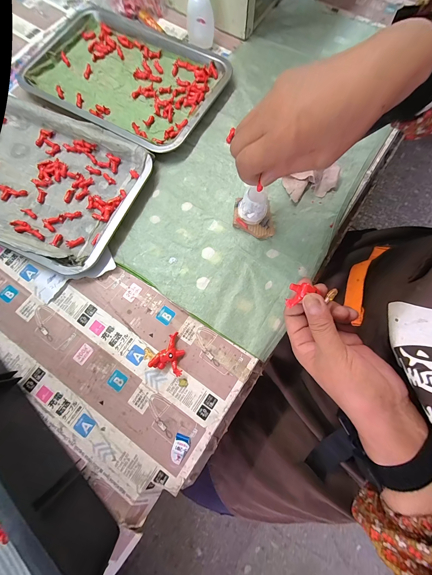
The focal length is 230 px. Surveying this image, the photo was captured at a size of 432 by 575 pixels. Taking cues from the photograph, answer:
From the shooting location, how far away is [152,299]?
0.992 feet

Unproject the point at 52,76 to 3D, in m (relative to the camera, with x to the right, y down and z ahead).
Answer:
(-0.278, -0.360, 0.388)

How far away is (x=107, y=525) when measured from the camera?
23.4 centimetres

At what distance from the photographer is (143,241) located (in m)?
0.32

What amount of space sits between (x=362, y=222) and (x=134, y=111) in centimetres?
105.9

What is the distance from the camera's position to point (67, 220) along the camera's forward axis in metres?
0.33

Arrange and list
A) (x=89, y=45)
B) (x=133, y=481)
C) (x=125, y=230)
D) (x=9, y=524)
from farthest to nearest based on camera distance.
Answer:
(x=89, y=45), (x=125, y=230), (x=133, y=481), (x=9, y=524)

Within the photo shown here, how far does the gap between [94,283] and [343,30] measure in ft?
1.92

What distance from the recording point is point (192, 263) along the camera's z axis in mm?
312

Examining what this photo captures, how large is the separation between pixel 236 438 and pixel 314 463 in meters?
0.13

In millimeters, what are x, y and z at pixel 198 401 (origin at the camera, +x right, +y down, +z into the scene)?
(-21, 135, 272)

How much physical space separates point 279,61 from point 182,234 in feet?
1.18

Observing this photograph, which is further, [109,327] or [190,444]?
[109,327]

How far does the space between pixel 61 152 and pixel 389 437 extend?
538 millimetres

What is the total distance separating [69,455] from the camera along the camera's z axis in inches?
10.25

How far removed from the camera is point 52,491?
0.21 m

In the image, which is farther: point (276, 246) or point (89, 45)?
point (89, 45)

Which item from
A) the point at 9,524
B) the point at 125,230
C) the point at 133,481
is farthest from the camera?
the point at 125,230

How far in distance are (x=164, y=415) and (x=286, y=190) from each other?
33.8 cm

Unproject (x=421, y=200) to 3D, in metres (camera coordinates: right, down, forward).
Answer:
(0.949, -0.403, 1.064)

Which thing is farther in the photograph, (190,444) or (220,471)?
(220,471)

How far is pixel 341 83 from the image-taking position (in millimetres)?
175

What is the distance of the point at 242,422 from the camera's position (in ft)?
1.34
